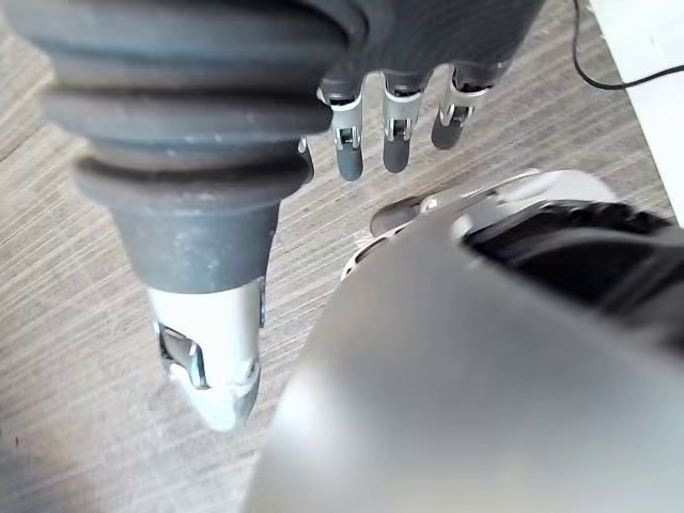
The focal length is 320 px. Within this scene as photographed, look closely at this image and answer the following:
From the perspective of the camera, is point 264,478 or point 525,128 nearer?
point 264,478

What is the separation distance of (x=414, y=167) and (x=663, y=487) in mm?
578

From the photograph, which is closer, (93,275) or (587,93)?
(587,93)

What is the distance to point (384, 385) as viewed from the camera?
72mm

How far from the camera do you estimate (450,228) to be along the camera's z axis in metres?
0.13

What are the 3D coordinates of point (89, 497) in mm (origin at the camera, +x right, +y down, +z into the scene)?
(-611, 570, 779)

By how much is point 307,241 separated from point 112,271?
1.466 ft

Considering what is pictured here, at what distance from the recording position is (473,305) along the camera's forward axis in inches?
3.22

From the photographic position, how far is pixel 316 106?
52 millimetres

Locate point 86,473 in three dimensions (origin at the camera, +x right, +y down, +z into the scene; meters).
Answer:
(-0.611, 0.506, 0.773)

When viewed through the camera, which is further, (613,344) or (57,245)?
(57,245)

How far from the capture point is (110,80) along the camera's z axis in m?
0.04

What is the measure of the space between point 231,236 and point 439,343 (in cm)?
5.7

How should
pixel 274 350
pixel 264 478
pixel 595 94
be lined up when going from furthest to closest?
pixel 274 350, pixel 595 94, pixel 264 478

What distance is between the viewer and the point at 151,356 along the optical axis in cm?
71.8

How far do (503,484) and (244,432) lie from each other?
0.75 metres

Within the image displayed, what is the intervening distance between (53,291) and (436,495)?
937 millimetres

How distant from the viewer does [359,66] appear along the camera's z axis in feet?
0.22

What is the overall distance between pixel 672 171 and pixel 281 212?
60.8cm

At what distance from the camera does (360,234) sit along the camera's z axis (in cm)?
61.8

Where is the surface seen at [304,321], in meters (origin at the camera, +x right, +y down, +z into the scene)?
(-0.063, 0.109, 0.660)

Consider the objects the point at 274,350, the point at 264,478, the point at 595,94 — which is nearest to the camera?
the point at 264,478

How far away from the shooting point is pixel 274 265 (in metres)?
0.66
